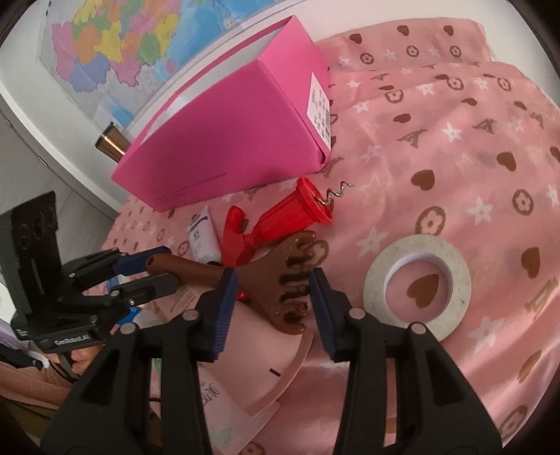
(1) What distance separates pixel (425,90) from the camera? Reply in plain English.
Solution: In this image, the depth of pixel (425,90) is roughly 5.7 inches.
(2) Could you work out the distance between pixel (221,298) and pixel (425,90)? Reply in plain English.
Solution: As the crow flies, pixel (221,298) to pixel (425,90) is 9.8 inches.
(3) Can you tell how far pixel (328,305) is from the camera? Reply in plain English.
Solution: In camera coordinates, pixel (328,305) has a depth of 3.2 inches.
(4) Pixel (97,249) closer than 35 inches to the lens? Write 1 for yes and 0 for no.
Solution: 0
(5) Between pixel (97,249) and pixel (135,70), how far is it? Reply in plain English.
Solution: A string stretched from pixel (135,70) to pixel (97,249) would measure 50.6 inches.
